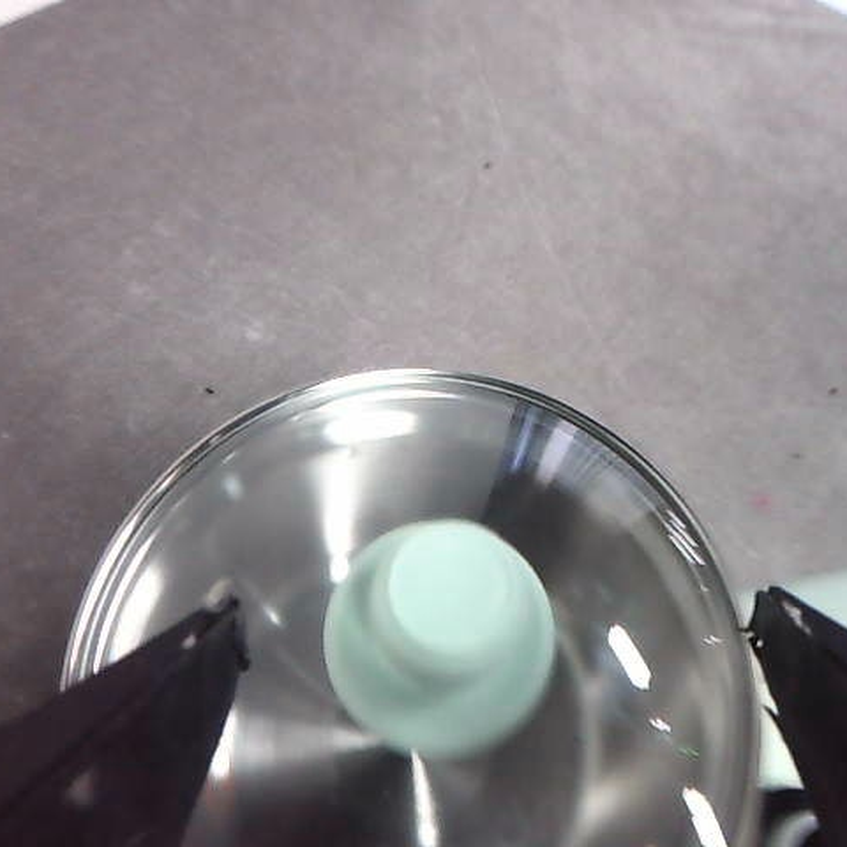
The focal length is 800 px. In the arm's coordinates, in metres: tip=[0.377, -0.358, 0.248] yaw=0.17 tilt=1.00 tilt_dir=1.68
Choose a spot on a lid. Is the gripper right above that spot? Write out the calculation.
Lid: pixel (410, 609)
Where the gripper would land: (485, 716)
Gap right in the picture ≈ -0.016 m
Gap up in the picture ≈ 0.014 m
Picture right, in the arm's axes = (cos(yaw), sin(yaw)) = (cos(0.17), sin(0.17)) = (0.986, 0.169)
Picture up, in the arm's axes = (-sin(yaw), cos(yaw)) = (-0.169, 0.986)
Move = gap right × picture right + gap up × picture up = -0.016 × (0.986, 0.169) + 0.014 × (-0.169, 0.986) = (-0.018, 0.011) m
New position = tip + move = (0.377, -0.358) + (-0.018, 0.011) = (0.359, -0.347) m
Distance to move = √((-0.018)² + 0.011²) = 0.021 m
Lined up (within 0.02 m)? 0.021 ≥ 0.02, so no
